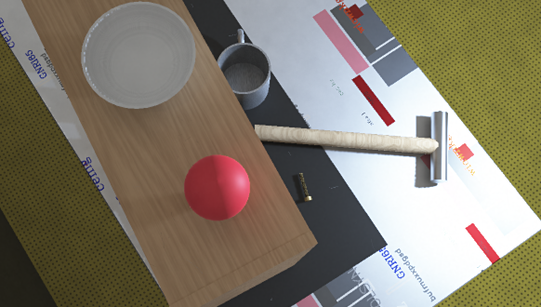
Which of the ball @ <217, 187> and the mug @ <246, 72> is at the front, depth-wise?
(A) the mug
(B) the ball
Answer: (B)
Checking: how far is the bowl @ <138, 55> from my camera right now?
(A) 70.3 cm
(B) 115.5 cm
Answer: (A)
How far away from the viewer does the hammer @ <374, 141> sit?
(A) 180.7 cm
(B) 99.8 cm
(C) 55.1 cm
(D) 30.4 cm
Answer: (B)
